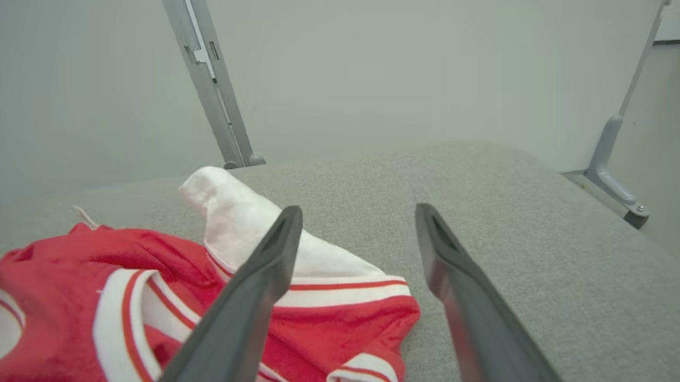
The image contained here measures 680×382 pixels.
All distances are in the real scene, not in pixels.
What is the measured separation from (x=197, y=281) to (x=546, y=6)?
0.78 metres

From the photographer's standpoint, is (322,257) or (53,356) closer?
(53,356)

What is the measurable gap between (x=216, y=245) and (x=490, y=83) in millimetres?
690

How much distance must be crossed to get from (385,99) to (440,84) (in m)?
0.13

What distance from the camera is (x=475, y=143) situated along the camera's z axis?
41.8cm

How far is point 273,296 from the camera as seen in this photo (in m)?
0.08

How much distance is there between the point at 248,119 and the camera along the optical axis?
68.0 cm

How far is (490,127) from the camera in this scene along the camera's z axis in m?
0.71

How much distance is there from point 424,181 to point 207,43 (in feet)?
1.76

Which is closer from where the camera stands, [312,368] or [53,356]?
[53,356]

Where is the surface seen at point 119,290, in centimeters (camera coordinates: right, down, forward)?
(-10.9, 4.9, 14.2)

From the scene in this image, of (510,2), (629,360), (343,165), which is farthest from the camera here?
(510,2)

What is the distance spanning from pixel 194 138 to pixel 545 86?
2.754 feet

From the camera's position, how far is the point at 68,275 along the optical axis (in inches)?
5.63

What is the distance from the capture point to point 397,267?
222mm

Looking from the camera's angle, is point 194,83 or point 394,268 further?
point 194,83

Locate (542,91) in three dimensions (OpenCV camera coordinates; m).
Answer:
(0.484, -0.238, 0.666)

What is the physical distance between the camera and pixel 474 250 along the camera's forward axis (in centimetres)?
23.0

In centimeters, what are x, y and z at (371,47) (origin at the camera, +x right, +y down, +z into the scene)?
(6.6, -30.3, 60.2)

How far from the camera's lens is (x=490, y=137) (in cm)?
72.6

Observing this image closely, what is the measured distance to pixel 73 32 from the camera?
55.0 centimetres

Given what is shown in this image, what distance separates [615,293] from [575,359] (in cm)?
6.8

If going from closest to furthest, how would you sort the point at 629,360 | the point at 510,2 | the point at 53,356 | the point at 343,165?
the point at 53,356, the point at 629,360, the point at 343,165, the point at 510,2
